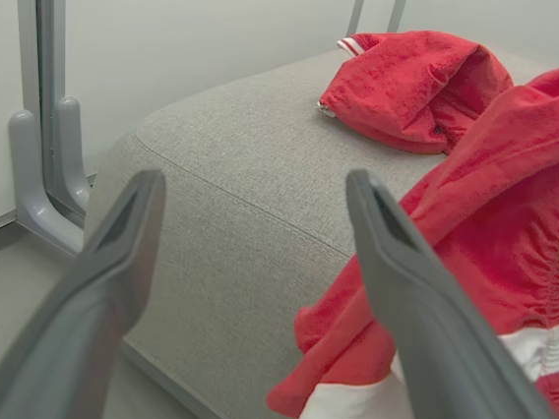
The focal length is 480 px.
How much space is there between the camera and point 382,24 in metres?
1.46

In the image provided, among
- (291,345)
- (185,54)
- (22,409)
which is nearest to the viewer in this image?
(22,409)

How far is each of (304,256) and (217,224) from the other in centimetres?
8.2

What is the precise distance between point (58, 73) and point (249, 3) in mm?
465

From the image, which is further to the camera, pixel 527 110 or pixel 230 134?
pixel 230 134

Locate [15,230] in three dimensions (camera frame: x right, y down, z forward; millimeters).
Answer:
(-447, 36, 809)

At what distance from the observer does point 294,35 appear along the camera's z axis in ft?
3.95

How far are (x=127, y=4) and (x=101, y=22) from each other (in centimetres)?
5.5

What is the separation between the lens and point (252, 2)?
98.5 centimetres

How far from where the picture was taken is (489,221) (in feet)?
0.64

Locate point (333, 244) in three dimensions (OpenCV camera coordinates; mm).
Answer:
(42, 26, 376)

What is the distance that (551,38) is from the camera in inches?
47.32

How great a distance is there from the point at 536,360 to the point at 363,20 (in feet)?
4.77

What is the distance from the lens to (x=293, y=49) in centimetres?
123.4

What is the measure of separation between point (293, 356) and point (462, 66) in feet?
0.96

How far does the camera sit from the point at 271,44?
113.5 cm

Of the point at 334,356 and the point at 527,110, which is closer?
the point at 527,110

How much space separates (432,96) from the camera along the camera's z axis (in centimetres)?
43.0

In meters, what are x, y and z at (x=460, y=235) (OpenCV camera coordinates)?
(0.074, 0.010, 0.200)

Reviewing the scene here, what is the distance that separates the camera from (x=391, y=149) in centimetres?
46.4

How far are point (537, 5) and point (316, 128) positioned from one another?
104.2 centimetres

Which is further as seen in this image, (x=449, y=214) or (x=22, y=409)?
(x=449, y=214)

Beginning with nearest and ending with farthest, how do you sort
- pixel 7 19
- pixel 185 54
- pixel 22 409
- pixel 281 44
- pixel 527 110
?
1. pixel 22 409
2. pixel 527 110
3. pixel 7 19
4. pixel 185 54
5. pixel 281 44
